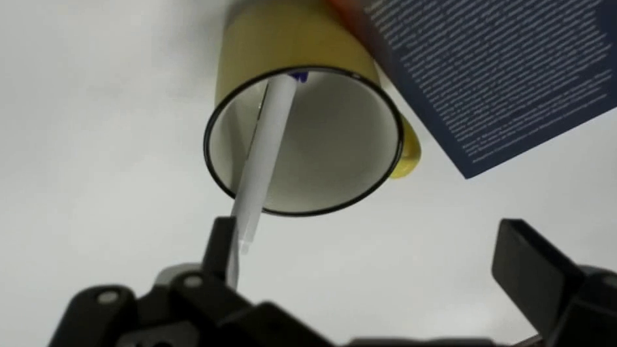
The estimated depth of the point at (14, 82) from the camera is 0.291 meters.
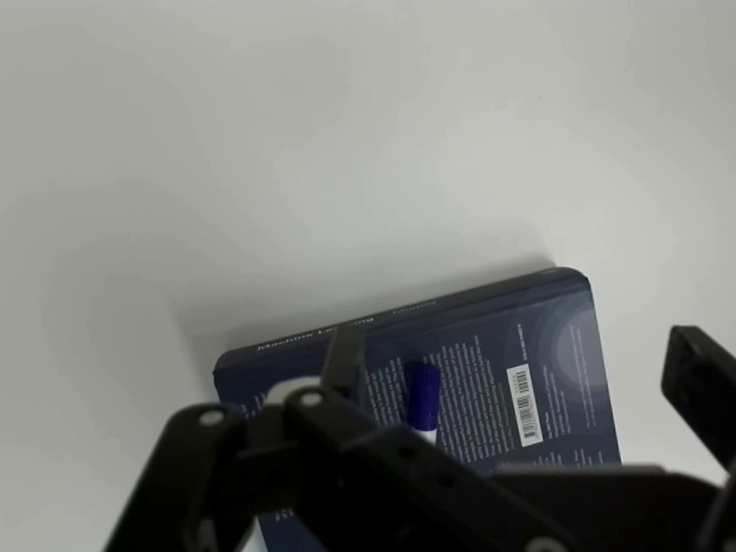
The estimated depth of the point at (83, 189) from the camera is 0.360 meters.
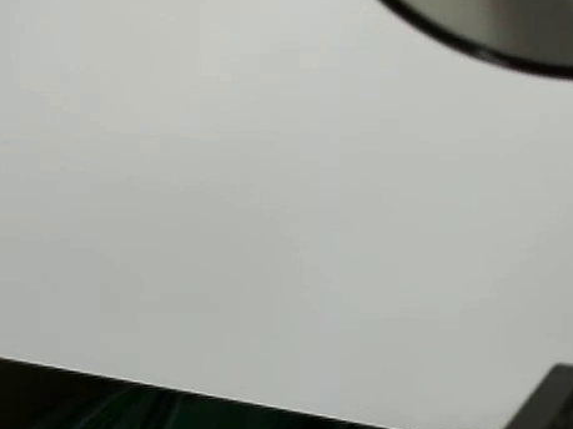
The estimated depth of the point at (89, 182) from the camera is 0.419 meters.
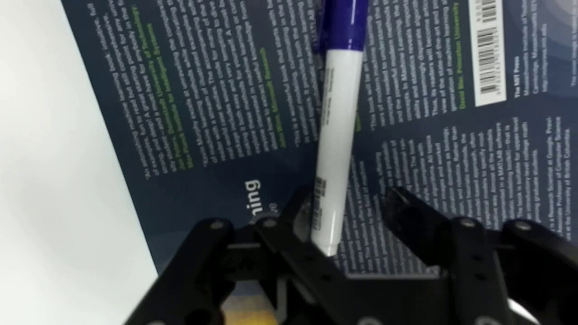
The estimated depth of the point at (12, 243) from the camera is 0.172 meters.
